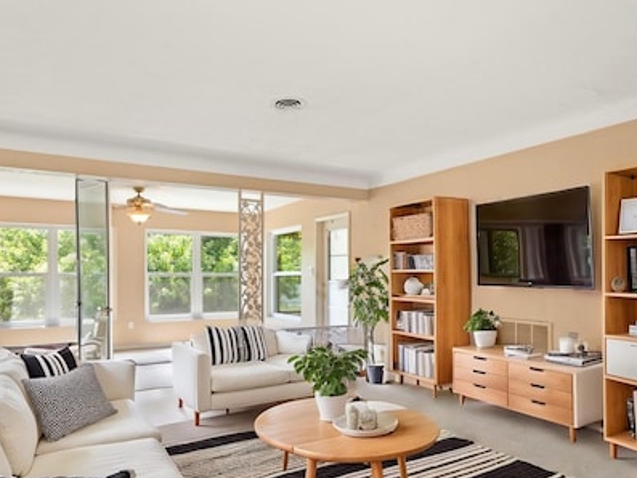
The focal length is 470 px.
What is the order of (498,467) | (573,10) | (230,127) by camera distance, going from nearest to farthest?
(573,10), (498,467), (230,127)

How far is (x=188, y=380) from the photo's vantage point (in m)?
3.84

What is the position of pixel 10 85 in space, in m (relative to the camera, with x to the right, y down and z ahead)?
(-1.99, -0.98, 3.12)

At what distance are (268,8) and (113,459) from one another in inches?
86.7

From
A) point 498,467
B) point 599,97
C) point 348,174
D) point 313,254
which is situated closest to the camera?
point 498,467

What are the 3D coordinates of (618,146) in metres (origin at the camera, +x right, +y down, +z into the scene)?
(2.22, -0.67, 3.59)

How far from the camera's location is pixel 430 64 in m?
2.86

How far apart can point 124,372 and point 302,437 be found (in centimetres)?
153

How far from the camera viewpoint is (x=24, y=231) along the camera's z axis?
7096mm

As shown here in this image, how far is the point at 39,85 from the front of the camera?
3.12 meters

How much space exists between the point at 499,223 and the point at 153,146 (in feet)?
11.0

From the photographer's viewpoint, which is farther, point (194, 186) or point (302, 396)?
point (194, 186)

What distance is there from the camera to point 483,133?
4.29 meters

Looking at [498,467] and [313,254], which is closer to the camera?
[498,467]

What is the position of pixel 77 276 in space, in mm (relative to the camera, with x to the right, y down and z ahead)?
(-2243, 362, 4356)

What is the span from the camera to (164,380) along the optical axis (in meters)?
5.31

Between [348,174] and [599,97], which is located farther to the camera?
[348,174]

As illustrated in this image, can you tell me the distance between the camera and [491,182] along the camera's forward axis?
456 centimetres

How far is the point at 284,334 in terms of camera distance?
4755mm

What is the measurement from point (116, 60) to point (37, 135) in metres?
1.87

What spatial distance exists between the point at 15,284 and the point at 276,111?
558 cm

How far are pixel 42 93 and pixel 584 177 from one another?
13.2 ft

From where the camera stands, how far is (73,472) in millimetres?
1953
